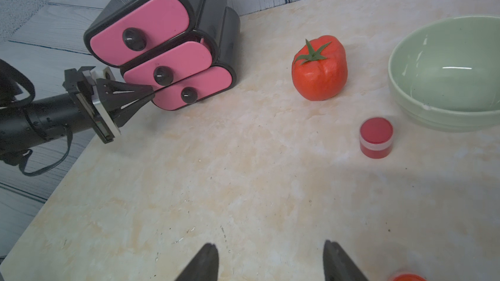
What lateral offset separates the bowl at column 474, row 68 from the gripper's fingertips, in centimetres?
Right 20.8cm

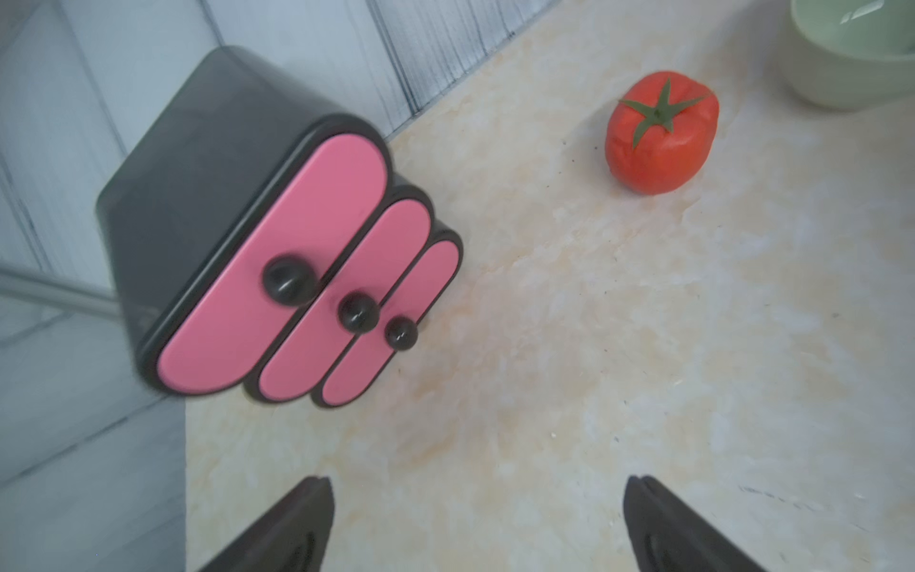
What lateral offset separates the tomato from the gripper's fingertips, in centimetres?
Right 13.3cm

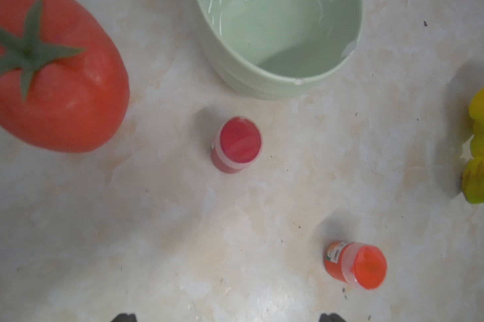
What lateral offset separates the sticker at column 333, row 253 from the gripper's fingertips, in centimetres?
Right 9.4cm

